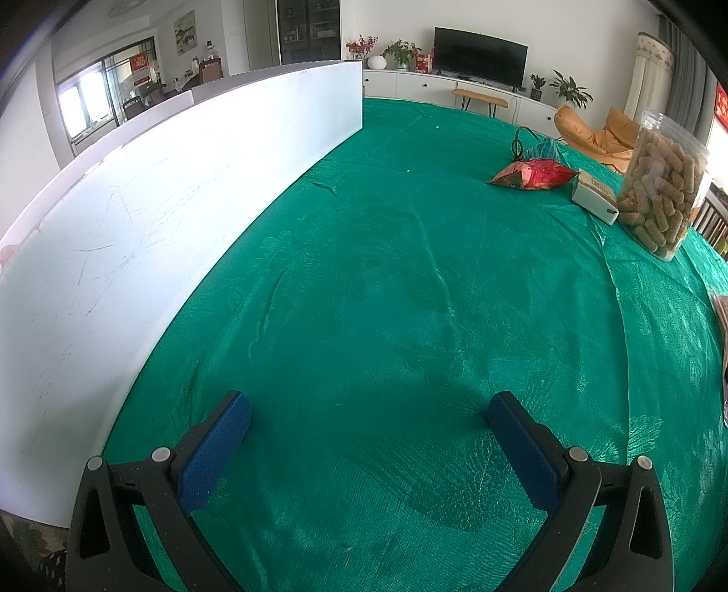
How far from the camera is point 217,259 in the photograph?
0.536 ft

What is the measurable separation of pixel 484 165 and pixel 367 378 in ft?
0.86

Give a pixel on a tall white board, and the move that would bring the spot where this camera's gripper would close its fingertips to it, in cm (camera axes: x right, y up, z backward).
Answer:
[137,237], offset (-11.0, 7.1, 3.4)

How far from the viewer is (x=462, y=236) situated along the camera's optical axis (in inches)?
6.94

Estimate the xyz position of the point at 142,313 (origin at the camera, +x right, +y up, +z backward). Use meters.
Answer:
(-0.118, -0.001, -0.112)

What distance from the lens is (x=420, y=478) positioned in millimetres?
93

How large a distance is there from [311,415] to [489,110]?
2.69m

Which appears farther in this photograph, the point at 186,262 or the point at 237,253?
the point at 237,253

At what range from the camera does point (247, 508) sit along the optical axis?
0.273ft

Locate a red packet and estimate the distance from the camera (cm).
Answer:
(534, 175), 21.3 cm

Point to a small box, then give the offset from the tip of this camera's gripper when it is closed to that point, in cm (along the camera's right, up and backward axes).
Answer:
[594,196], offset (23.1, 15.3, -6.8)

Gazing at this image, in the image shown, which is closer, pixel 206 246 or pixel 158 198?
pixel 158 198

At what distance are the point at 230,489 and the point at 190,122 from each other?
17.5 cm

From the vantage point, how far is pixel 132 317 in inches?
4.15

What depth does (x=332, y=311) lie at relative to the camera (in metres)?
0.14

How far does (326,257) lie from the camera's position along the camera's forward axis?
16.3 centimetres

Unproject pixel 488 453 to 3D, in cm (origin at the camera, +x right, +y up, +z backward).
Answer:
(5.0, -5.8, -9.8)

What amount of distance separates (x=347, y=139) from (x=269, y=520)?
35.3 centimetres

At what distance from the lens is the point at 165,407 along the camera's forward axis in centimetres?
10.5

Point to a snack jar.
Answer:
(660, 182)

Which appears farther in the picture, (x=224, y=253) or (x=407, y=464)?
(x=224, y=253)
